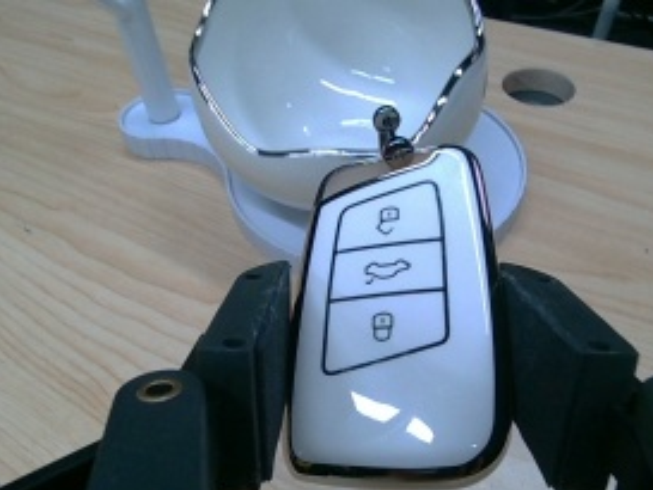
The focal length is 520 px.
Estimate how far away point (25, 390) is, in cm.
22.8
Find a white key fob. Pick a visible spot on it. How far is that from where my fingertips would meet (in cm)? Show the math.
Where the fingertips would meet: pixel (391, 316), depth ≈ 11.2 cm
White key fob: pixel (395, 414), depth ≈ 8.6 cm
Ahead = object depth - fingertip depth = 8.6 - 11.2 = -2.6 cm
Right of the fingertips ≈ -0.1 cm
Down from the fingertips ≈ 1.5 cm
Distance = √(ahead² + right² + down²) = √((-2.6)² + (-0.1)² + 1.5²) = 3.0 cm
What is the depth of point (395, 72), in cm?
28.1
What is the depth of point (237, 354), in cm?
7.4
